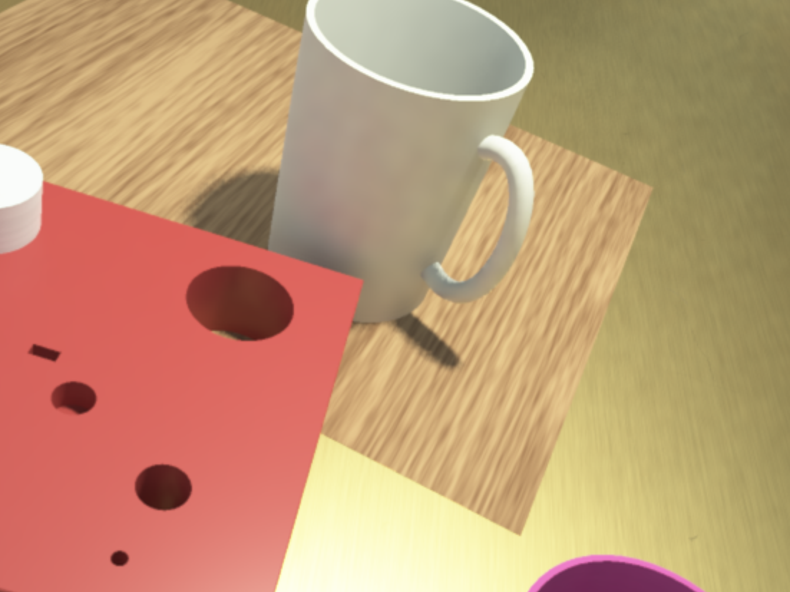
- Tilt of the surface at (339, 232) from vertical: 3 degrees
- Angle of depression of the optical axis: 39 degrees
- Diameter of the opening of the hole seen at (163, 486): 2 cm
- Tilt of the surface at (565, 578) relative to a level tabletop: 88 degrees
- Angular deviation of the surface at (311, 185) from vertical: 3 degrees
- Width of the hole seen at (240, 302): 4 cm
